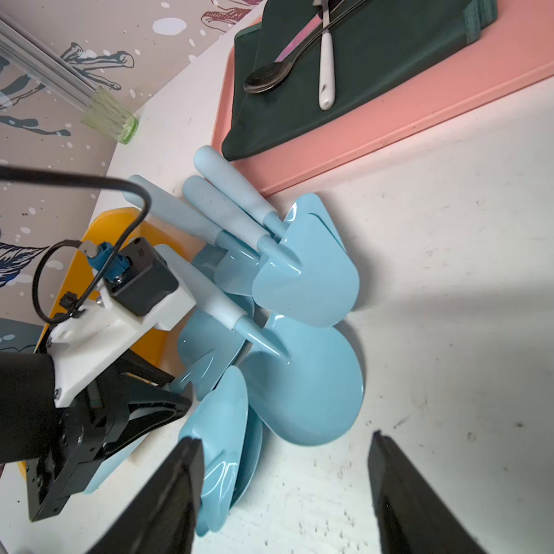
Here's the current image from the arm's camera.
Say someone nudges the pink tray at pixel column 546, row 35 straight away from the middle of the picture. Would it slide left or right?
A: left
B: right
B
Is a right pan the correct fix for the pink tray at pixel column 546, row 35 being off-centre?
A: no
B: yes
B
